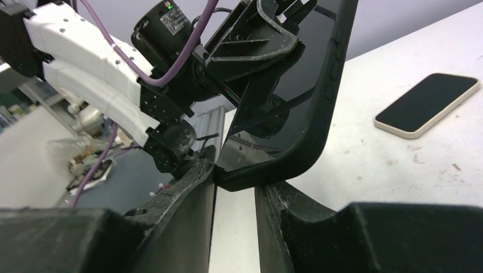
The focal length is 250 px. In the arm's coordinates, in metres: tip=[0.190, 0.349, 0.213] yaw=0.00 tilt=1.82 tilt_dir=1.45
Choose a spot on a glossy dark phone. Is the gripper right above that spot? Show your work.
Glossy dark phone: at (272, 149)
Where the gripper would land: below the image
Error right in the image ≈ 0.030 m
Error up in the image ≈ -0.029 m (as if seen from straight overhead; perspective puts the point's pixel above the landing spot)
Image right, in the arm's axes = (cos(yaw), sin(yaw)) = (cos(0.00), sin(0.00)) = (1.000, 0.000)
Image up, in the arm's axes = (-sin(yaw), cos(yaw)) = (0.000, 1.000)
Move = error right * image right + error up * image up = 0.030 * (1.000, 0.000) + (-0.029) * (0.000, 1.000) = (0.030, -0.029) m
Target = tip + move = (0.190, 0.349) + (0.030, -0.029) = (0.220, 0.320) m
Distance to move = sqrt(0.030^2 + (-0.029)^2) = 0.042 m
Lined up (within 0.02 m)? 0.042 >= 0.02, so no
